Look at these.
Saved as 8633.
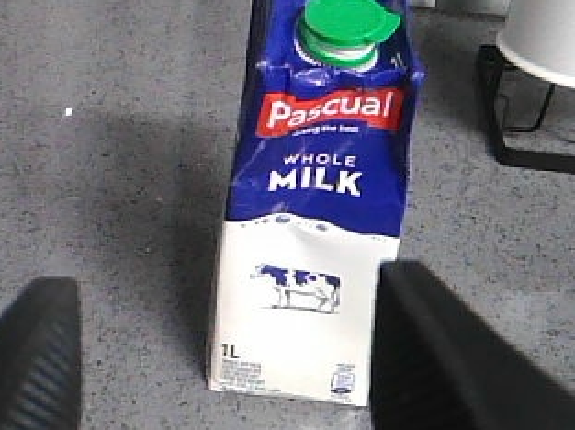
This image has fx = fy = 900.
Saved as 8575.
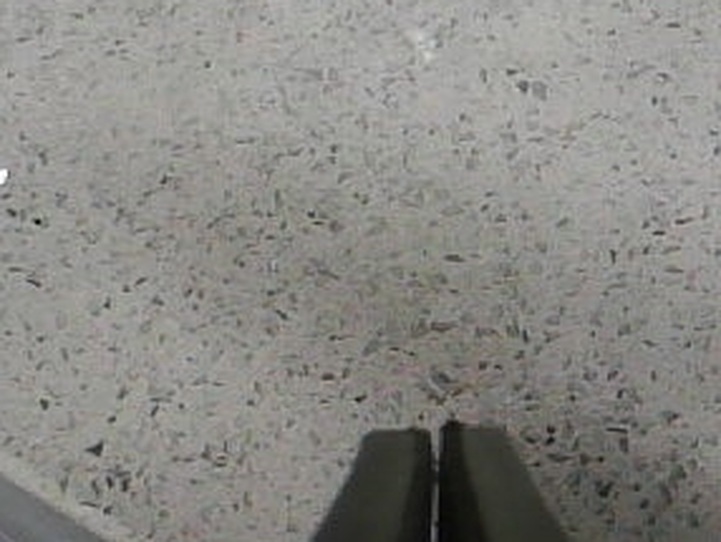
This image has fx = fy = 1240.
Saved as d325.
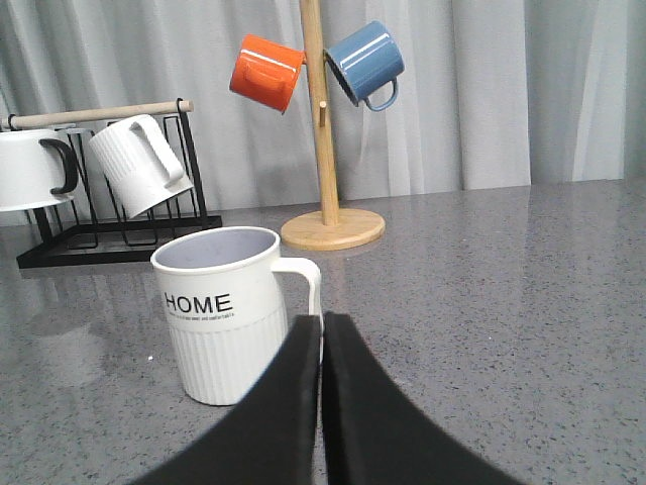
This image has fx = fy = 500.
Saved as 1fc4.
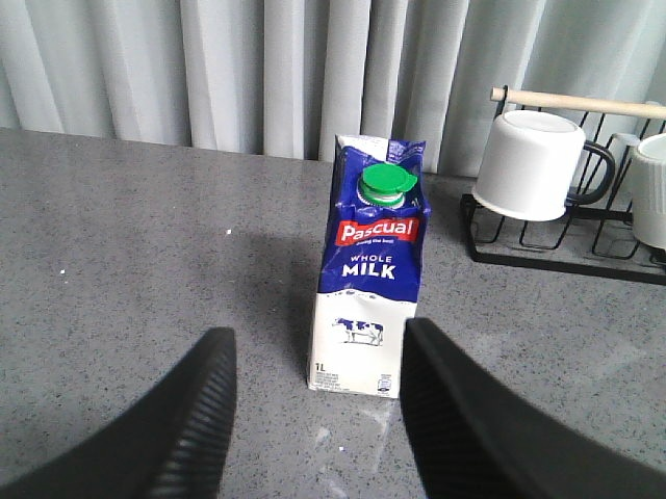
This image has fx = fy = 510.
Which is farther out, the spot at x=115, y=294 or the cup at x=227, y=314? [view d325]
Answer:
the spot at x=115, y=294
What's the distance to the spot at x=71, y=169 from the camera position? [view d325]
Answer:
Estimated at 24.2 inches.
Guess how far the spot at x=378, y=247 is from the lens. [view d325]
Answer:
Roughly 22.5 inches from the viewpoint.
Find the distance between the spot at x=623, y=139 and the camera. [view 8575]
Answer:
That's 9.8 inches.
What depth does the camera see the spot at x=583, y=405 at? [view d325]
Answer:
Maybe 11.5 inches.
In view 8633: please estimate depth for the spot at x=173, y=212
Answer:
Close to 20.6 inches.
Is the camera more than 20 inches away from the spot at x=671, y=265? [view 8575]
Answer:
no
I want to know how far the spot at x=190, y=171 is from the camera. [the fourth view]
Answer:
Maybe 27.7 inches.
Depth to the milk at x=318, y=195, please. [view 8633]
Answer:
Around 14.2 inches.
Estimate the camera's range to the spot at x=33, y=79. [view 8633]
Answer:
It's roughly 23.9 inches from the lens.
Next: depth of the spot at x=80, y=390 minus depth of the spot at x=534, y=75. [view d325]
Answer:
-14.0 inches, approximately.
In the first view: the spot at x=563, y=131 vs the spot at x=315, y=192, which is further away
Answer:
Probably the spot at x=563, y=131.
